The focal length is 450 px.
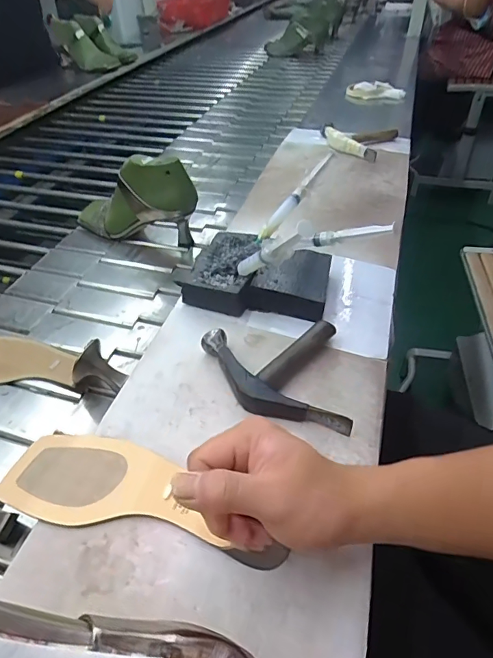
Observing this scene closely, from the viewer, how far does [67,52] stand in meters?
1.550

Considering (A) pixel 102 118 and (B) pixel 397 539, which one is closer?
(B) pixel 397 539

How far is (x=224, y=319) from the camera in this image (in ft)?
1.714

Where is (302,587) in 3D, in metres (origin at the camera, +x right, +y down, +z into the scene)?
(0.040, 0.181, 0.318)

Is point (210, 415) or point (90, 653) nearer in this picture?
point (90, 653)

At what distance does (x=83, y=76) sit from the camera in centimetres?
159.5

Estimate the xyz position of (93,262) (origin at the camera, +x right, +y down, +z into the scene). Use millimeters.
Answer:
(-248, -108, 734)

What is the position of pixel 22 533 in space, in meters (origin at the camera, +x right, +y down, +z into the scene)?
(-0.198, 0.181, 0.401)

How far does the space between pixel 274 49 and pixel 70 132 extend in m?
1.090

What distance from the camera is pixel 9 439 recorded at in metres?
0.478

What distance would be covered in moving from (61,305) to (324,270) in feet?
1.219

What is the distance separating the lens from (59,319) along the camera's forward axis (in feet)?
2.029

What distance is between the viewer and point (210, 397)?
437mm

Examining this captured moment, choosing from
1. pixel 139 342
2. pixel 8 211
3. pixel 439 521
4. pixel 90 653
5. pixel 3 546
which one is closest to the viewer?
pixel 90 653

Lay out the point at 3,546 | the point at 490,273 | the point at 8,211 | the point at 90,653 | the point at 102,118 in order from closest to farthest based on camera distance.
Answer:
the point at 90,653, the point at 3,546, the point at 8,211, the point at 490,273, the point at 102,118

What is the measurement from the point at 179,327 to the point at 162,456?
0.169 meters

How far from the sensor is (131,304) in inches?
25.05

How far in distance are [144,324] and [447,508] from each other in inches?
16.69

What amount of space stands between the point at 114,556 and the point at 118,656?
0.133 m

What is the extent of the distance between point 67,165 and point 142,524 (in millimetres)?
927

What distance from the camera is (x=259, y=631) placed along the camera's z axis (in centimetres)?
30.1

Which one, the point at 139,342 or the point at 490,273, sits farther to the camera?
the point at 490,273

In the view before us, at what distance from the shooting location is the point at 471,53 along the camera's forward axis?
2.020 metres
